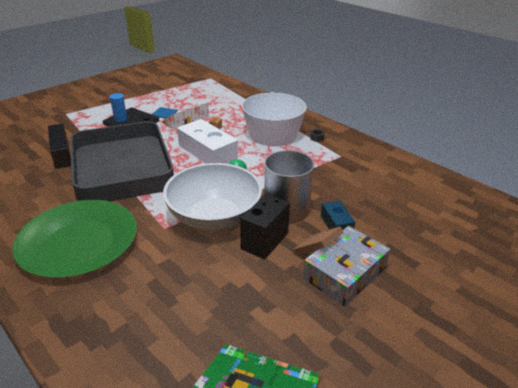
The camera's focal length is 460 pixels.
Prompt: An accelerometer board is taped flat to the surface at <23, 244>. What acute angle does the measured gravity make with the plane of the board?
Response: 68°

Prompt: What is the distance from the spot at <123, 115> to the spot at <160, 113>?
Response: 10.2cm

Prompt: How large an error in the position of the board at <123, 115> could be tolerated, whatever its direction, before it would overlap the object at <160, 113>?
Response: 0.7cm

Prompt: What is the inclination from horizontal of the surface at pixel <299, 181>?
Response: 90°

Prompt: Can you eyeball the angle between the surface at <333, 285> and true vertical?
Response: 0°

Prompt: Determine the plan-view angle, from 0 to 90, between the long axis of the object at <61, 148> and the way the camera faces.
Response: 23°

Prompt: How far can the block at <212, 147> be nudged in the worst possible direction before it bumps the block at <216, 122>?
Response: 3.7cm

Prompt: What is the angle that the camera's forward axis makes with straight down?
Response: 54°

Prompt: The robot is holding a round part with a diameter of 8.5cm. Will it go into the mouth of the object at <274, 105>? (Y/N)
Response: Y

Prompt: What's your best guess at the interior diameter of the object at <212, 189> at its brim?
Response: 16.6cm

